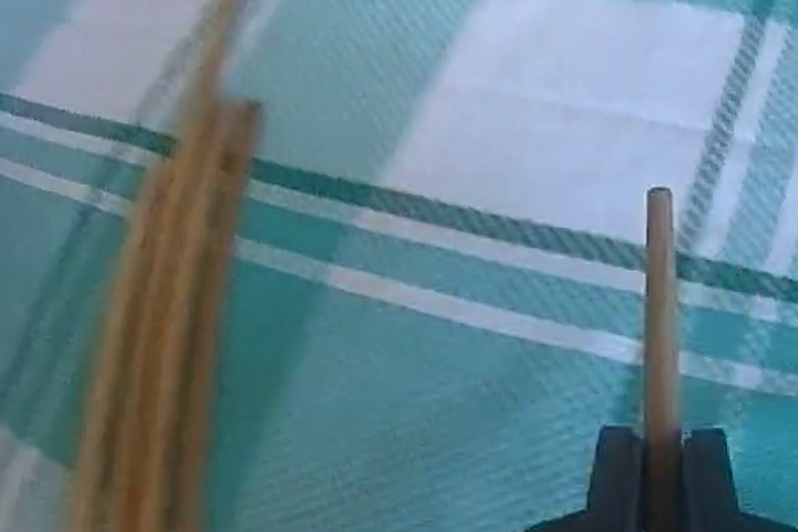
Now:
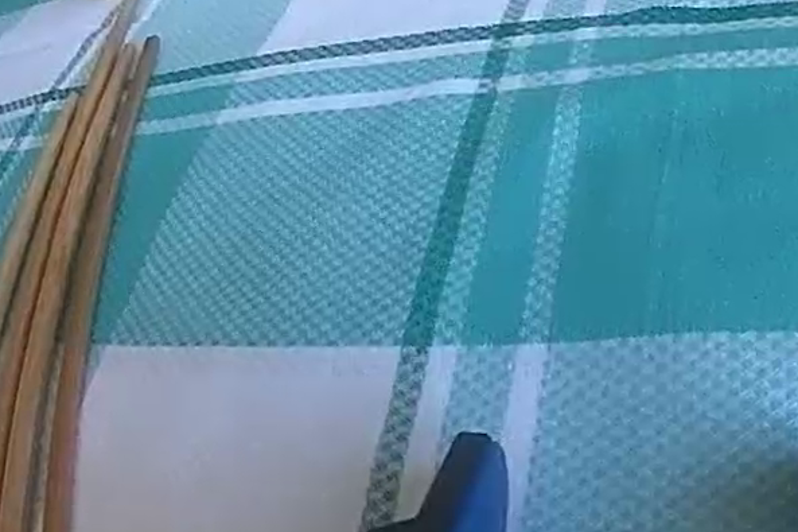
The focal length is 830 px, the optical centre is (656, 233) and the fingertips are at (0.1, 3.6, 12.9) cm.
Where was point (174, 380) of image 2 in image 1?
out of view
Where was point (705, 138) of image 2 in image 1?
out of view
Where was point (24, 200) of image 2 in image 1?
[111, 302]
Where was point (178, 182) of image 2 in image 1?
[287, 362]
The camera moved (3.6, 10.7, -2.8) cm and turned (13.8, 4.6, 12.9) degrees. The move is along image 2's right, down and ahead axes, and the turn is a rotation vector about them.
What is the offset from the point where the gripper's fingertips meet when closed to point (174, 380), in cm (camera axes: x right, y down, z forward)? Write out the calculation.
Same point in image 1: out of view, so can't triangulate
Depth by eye ~ 15.0 cm
Right of the camera ~ -10.1 cm
Down from the camera ~ 3.1 cm
Offset = (right, down, depth) - fingertips = (-10.1, 3.1, 15.0) - (0.1, 3.6, 12.9) = (-10.2, -0.5, 2.1) cm
Between the fingers? no
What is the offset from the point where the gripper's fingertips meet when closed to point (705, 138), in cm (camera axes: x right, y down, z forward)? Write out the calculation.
Same point in image 1: out of view, so can't triangulate
Depth by eye ~ 17.6 cm
Right of the camera = (x - centre x) * depth / focal length = (705 - 656) * 17.6 / 830 = 1.0 cm
Down from the camera = (y - centre y) * depth / focal length = (138 - 233) * 17.6 / 830 = -2.0 cm
Offset = (right, down, depth) - fingertips = (1.0, -2.0, 17.6) - (0.1, 3.6, 12.9) = (0.9, -5.6, 4.7) cm
Between the fingers? no
